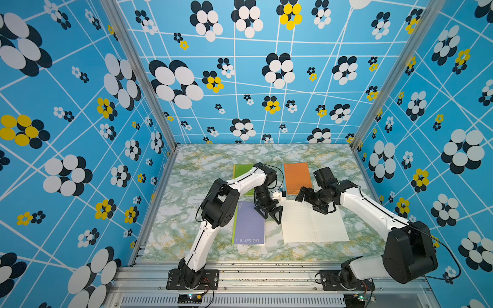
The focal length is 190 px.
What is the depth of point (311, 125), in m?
1.163
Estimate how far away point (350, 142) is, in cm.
125.6
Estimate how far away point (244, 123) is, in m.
1.155
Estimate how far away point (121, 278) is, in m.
0.782
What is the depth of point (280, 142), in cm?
125.8
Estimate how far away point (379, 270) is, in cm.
52.6
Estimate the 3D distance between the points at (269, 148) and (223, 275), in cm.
74.2
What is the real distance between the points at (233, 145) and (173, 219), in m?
0.562
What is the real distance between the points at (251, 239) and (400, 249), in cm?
56.1
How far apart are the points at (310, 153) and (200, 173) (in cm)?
68.1
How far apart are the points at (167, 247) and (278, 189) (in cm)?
55.8
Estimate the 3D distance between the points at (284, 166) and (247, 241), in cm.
47.1
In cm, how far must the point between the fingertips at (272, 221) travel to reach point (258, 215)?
7.3
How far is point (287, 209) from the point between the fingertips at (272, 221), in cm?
8.5
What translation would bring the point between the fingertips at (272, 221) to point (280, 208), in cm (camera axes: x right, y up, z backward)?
2.6, 7.3, 6.1
